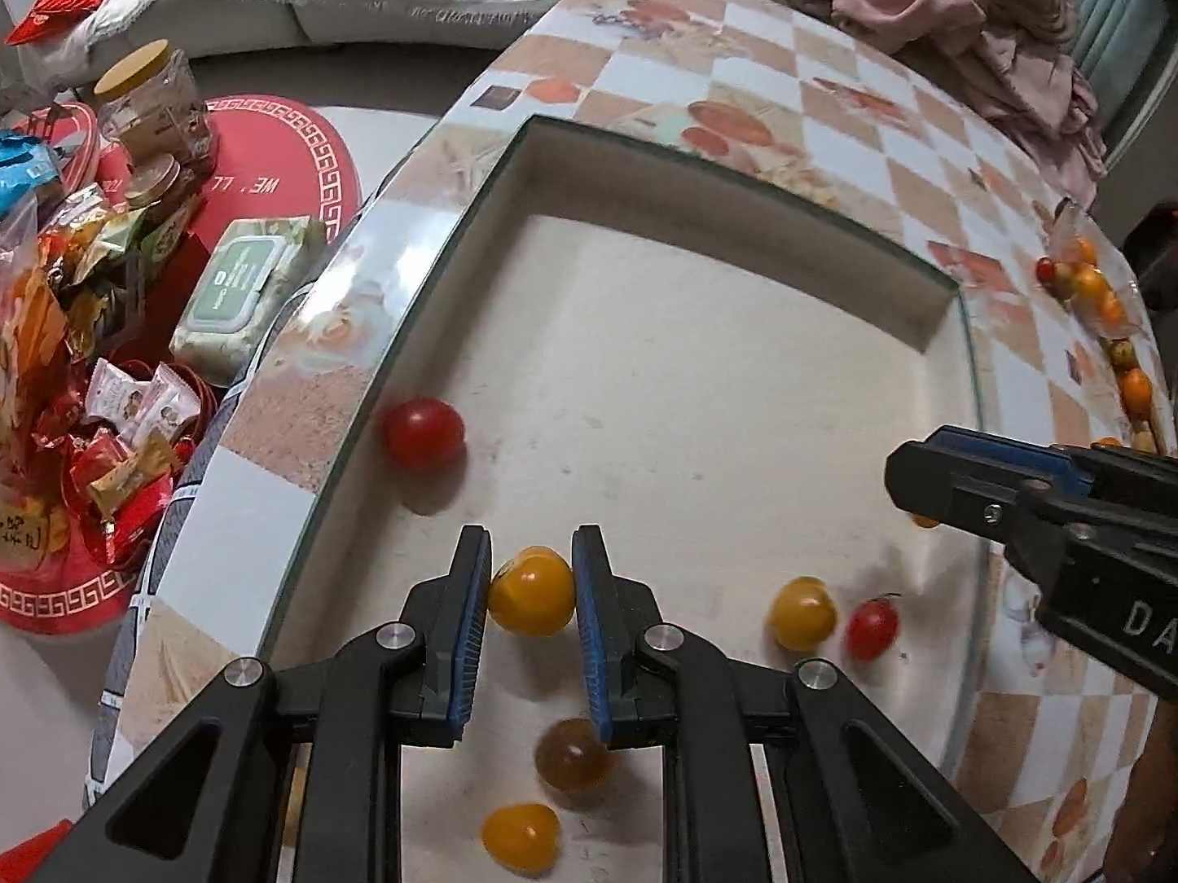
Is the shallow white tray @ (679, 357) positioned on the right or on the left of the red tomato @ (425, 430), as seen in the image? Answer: right
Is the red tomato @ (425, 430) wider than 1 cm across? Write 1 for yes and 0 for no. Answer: 1
